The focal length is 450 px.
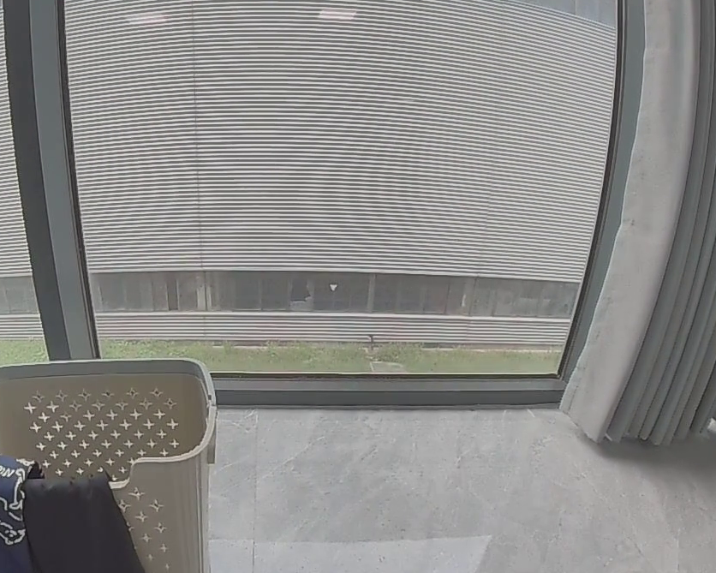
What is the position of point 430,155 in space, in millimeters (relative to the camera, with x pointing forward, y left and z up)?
(1144, -188, 329)

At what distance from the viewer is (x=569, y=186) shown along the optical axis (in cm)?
125.5

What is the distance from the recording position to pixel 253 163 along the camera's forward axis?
3.453ft

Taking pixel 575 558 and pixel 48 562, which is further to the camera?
pixel 575 558

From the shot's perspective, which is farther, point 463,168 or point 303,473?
point 463,168

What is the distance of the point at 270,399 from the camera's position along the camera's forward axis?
1.162m

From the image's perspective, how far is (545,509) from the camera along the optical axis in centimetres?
90.2

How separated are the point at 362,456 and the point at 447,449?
22.4cm

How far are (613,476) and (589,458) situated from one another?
0.266 ft

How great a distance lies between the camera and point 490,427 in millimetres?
1197

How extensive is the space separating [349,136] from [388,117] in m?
0.105

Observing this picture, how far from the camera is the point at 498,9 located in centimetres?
106.8

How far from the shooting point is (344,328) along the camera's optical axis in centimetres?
123.8

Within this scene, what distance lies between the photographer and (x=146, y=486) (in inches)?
16.35

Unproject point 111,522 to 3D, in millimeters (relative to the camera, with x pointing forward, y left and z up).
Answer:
(389, 260, -258)

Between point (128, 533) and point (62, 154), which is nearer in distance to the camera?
point (128, 533)

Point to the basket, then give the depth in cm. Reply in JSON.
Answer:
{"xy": [95, 434], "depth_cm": 61.6}

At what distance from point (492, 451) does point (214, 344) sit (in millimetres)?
788
